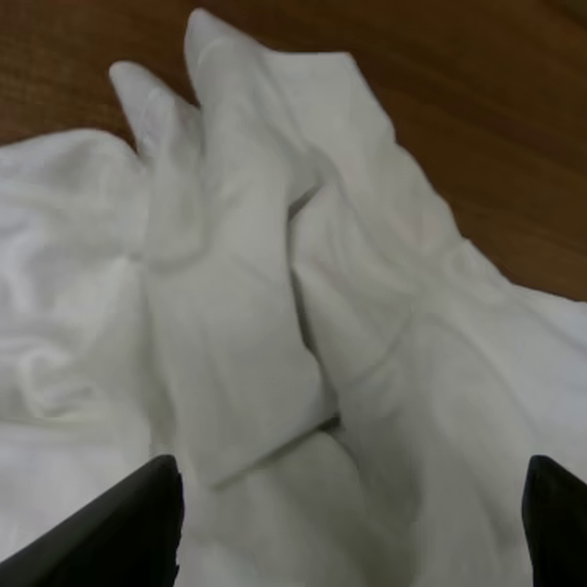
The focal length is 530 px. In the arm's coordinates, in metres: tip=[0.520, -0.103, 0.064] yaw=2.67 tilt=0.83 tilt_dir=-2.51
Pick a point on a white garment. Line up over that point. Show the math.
White garment: pixel (83, 282)
Where the gripper would land: (270, 467)
Error right in the picture ≈ -0.051 m
Error up in the picture ≈ 0.049 m
Picture right, in the arm's axes = (cos(yaw), sin(yaw)) = (cos(2.67), sin(2.67)) = (-0.891, 0.454)
Picture up, in the arm's axes = (-sin(yaw), cos(yaw)) = (-0.454, -0.891)
Move = error right × picture right + error up × picture up = -0.051 × (-0.891, 0.454) + 0.049 × (-0.454, -0.891) = (0.023, -0.067) m
Goal = tip + move = (0.520, -0.103) + (0.023, -0.067) = (0.543, -0.170) m
Distance to move = √(0.023² + (-0.067)²) = 0.071 m
Lined up before the move (within 0.02 m)? 0.071 ≥ 0.02, so no
